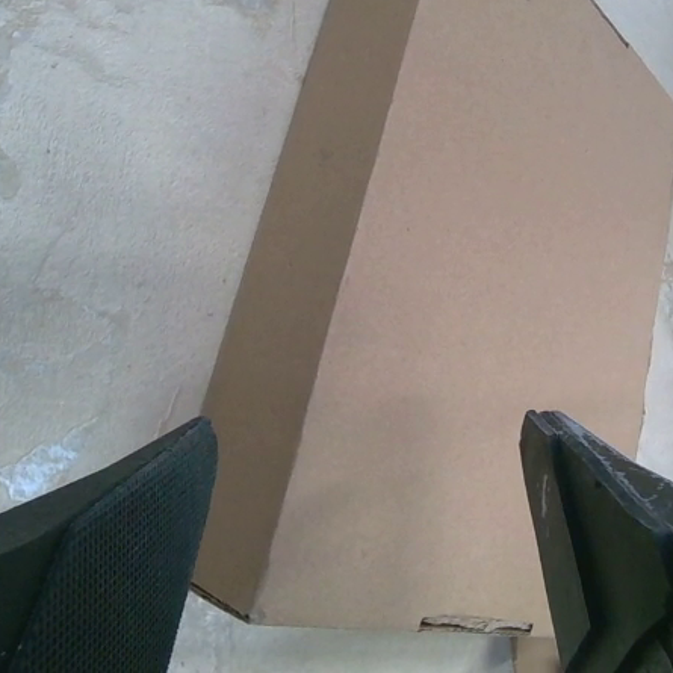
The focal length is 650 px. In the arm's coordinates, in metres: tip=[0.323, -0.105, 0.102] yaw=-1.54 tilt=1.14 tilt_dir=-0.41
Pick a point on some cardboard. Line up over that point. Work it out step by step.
Cardboard: pixel (445, 303)
Where the gripper would land: (296, 417)
Offset right in the picture ≈ 0.052 m
Offset up in the picture ≈ 0.035 m
Picture right, in the arm's axes = (cos(yaw), sin(yaw)) = (cos(-1.54), sin(-1.54)) = (0.031, -1.000)
Picture up, in the arm's axes = (-sin(yaw), cos(yaw)) = (1.000, 0.031)
Move = offset right × picture right + offset up × picture up = 0.052 × (0.031, -1.000) + 0.035 × (1.000, 0.031) = (0.037, -0.051) m
Target = tip + move = (0.323, -0.105) + (0.037, -0.051) = (0.360, -0.156) m
Length of the move = √(0.037² + (-0.051)²) = 0.063 m
Already lined up (within 0.02 m)? 0.063 ≥ 0.02, so no
